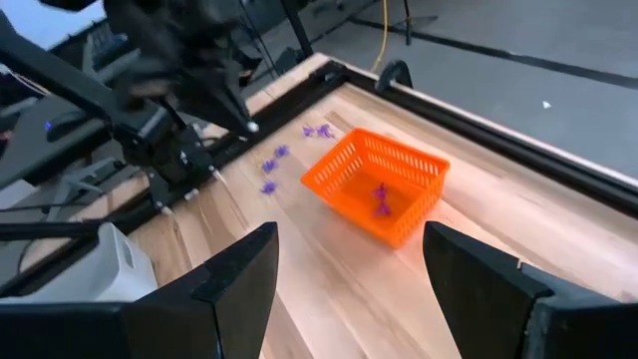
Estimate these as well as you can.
Operator: Is the basket at (379, 197) left or right of the robot hand?
Robot: right
Operator: Report the distance the basket at (379, 197) lies ahead of the fingertips along the gripper's heading.
Robot: about 29.1 cm
